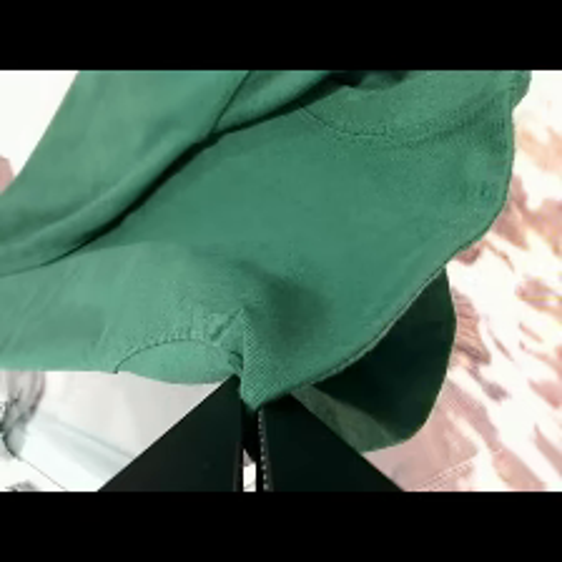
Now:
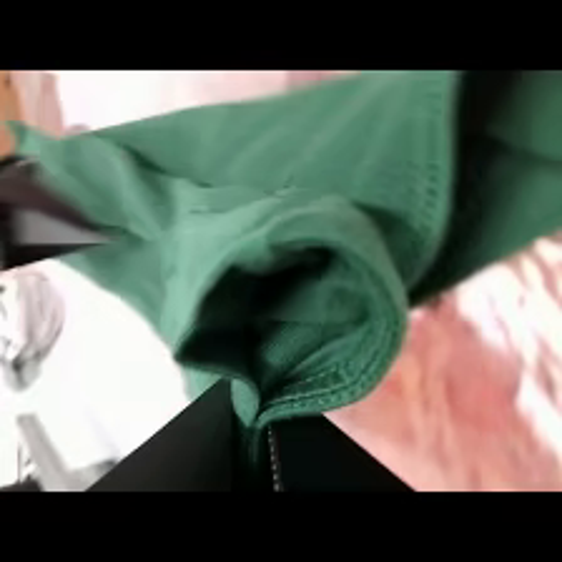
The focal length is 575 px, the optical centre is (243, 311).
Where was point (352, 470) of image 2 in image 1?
on the gripper
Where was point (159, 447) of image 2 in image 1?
on the gripper
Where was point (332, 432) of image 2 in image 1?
on the gripper
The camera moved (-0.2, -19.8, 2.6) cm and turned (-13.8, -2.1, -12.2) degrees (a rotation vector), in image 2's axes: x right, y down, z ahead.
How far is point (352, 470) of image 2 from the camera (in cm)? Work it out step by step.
Match in image 1: it moves with the camera, so can't triangulate
Estimated depth ≈ 13.0 cm
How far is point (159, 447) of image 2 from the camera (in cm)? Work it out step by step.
Match in image 1: it moves with the camera, so can't triangulate
Estimated depth ≈ 14.0 cm
